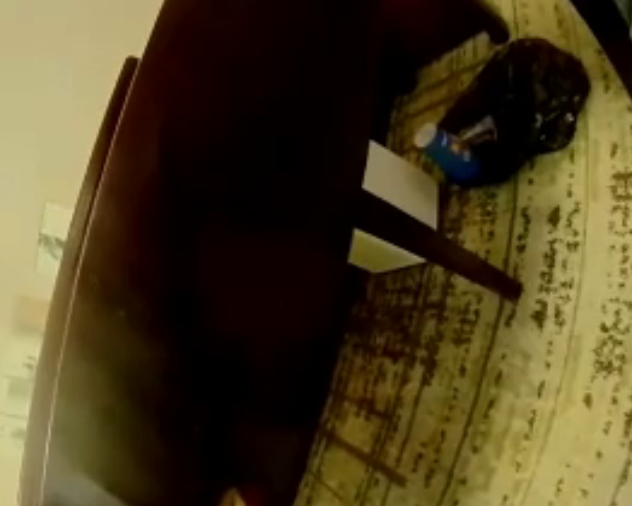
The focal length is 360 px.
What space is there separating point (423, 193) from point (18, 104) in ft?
3.29

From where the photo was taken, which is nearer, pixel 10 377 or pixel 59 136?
pixel 10 377

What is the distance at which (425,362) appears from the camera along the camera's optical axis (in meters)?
0.83

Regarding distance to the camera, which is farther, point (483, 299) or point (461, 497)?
point (483, 299)

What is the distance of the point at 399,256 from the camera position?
3.081 ft

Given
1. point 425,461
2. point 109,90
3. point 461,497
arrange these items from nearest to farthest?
point 461,497
point 425,461
point 109,90

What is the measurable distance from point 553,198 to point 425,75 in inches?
26.00

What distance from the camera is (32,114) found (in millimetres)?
701

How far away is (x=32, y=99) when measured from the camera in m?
0.70

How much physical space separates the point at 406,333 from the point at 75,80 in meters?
1.03

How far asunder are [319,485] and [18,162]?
3.871 feet

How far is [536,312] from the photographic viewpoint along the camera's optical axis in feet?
2.15

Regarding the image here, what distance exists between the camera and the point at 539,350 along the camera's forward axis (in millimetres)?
623

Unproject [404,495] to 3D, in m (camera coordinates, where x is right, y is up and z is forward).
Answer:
(0.222, -0.523, 0.708)

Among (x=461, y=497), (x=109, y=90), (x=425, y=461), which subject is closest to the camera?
(x=461, y=497)

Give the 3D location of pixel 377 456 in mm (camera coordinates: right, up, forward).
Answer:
(171, -489, 817)

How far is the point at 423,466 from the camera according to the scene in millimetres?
709

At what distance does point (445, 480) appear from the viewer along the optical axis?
65.2 cm

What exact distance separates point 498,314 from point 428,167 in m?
0.48

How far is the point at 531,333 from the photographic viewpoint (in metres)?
0.65

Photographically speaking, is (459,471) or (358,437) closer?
(459,471)

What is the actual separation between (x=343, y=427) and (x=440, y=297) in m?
0.45

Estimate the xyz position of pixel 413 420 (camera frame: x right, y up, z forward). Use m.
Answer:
(0.237, -0.370, 0.784)
